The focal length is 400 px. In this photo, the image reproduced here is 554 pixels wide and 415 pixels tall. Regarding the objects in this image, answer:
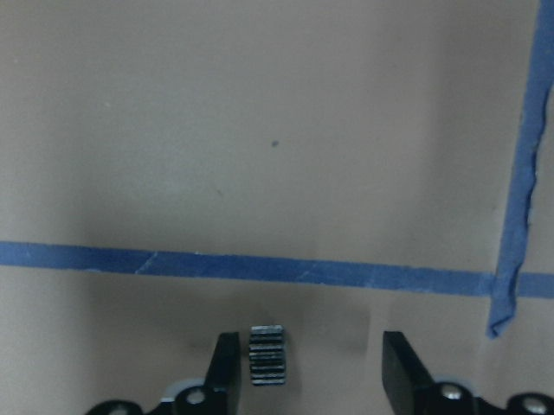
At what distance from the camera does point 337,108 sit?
0.146 m

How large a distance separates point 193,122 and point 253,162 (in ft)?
0.087

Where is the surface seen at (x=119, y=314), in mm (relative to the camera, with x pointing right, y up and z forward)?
(-65, -43, 163)

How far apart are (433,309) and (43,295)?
0.514 ft

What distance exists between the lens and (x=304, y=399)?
0.549ft

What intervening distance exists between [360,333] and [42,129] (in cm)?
14.6

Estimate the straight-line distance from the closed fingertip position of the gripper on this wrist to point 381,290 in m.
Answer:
0.038

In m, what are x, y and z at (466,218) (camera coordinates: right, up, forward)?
(0.071, -0.003, 0.152)

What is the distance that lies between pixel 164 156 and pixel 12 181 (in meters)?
0.061

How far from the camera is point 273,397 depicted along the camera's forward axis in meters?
0.168

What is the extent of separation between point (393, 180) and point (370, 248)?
2.7 cm

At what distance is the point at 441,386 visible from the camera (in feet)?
0.364

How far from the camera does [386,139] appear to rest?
14.8 centimetres

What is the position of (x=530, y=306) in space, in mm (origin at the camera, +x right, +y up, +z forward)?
(98, -38, 157)

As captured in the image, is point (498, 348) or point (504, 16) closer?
point (504, 16)

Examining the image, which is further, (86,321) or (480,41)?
(86,321)

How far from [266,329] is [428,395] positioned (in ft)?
0.229

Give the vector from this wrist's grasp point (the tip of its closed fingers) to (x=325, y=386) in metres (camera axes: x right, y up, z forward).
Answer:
(0.006, -0.016, 0.006)

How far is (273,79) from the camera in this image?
0.145 meters

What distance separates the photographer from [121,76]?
14.7cm

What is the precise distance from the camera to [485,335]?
0.160 meters

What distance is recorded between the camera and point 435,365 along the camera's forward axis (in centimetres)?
16.3

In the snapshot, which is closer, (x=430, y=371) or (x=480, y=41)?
(x=480, y=41)

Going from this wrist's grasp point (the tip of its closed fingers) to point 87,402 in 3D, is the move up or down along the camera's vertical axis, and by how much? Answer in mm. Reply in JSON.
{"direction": "down", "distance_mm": 25}

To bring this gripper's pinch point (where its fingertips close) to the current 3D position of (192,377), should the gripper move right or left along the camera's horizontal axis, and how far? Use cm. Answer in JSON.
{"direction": "left", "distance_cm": 4.9}
